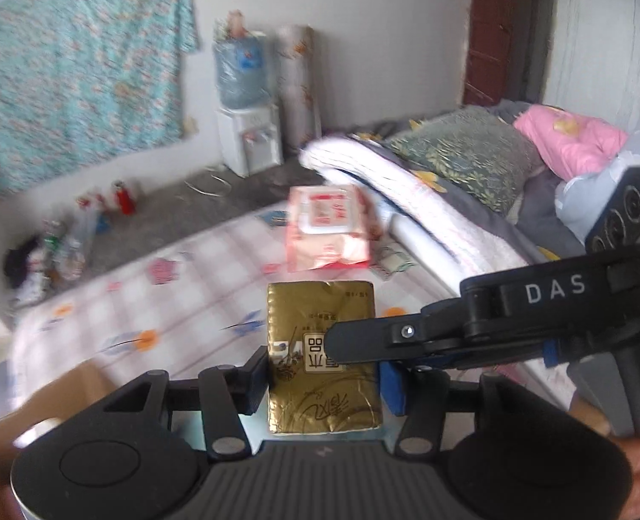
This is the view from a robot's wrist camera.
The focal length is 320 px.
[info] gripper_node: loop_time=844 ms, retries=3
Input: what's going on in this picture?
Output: a black gripper is holding up a shiny packet in a bedroom, with a checked flowered sheet, pillows and a water dispenser behind it.
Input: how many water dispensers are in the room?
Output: there's one water dispenser.
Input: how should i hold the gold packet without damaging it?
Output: grip it gently by its sides so the foil doesn't get crushed or torn.
Input: How far off is the spot at pixel x=321, y=271 from the dark leafy pillow at x=469, y=160? Give it in inches.
Output: Roughly 13.3 inches
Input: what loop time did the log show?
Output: the loop time was 844 ms.
Input: Depth reading at the gold tissue pack at x=322, y=355? Give it in inches.
Output: Roughly 5.2 inches
